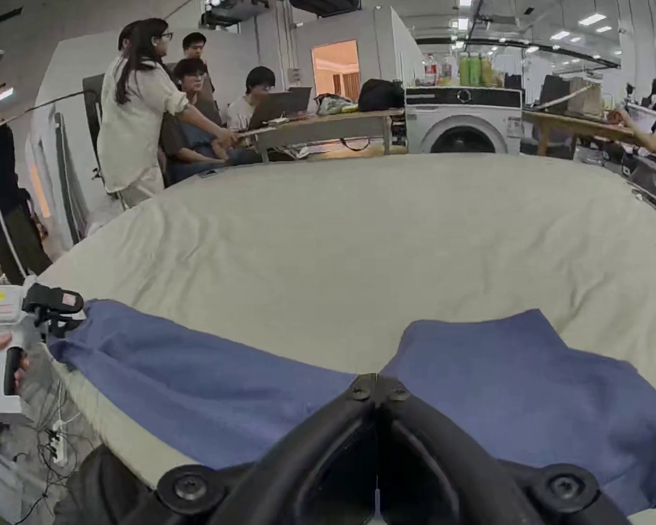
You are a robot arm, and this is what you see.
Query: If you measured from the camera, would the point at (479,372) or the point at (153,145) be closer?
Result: point at (479,372)
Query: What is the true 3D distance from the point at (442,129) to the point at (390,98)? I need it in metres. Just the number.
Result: 0.299
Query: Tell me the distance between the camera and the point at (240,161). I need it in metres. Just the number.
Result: 1.641
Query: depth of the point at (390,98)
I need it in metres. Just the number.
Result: 1.125
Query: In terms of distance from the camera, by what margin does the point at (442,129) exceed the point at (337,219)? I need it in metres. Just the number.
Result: 0.651
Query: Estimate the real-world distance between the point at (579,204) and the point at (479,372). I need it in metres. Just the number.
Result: 0.508
